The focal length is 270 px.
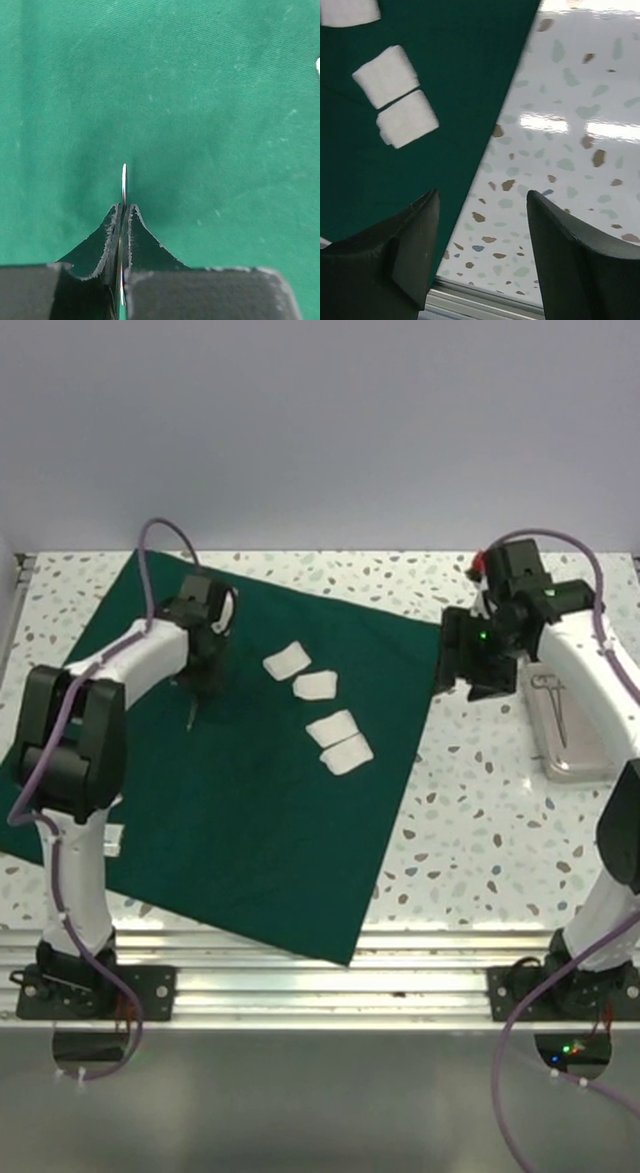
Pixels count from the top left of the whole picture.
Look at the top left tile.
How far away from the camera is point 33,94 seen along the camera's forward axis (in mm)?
138

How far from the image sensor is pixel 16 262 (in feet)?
0.579

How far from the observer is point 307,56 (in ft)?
0.408

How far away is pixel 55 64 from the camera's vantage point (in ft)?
0.432

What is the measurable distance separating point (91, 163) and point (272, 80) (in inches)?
3.96

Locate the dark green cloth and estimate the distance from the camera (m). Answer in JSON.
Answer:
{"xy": [19, 99], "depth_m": 0.139}

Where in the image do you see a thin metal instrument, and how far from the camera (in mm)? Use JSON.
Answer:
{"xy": [124, 180], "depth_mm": 149}

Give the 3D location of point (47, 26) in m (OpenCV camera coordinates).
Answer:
(-0.054, -0.064, 0.126)

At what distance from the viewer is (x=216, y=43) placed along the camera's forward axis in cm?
12.5

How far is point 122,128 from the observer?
0.461ft

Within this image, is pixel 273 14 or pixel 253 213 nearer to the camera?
pixel 273 14

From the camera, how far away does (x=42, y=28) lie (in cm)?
12.7

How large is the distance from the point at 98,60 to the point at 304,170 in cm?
11.8

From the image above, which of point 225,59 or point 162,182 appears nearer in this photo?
point 225,59

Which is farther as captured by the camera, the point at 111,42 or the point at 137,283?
the point at 111,42

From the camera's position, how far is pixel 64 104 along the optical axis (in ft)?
0.454

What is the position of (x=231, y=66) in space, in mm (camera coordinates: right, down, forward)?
(33, -43, 128)

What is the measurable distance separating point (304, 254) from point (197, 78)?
117 mm

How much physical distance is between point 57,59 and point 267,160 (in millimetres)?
118
